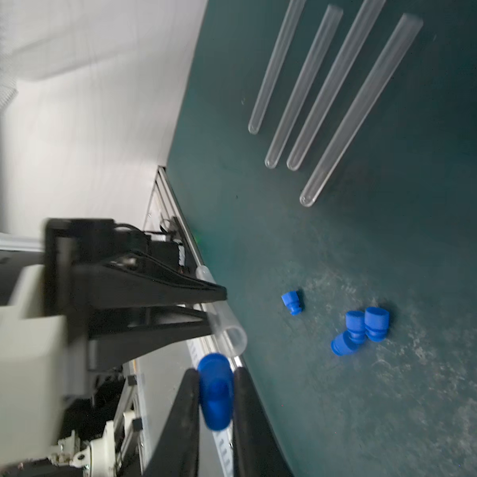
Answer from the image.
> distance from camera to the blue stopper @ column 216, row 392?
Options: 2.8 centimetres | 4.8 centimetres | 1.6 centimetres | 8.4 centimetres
8.4 centimetres
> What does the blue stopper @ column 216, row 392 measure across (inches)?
0.4 inches.
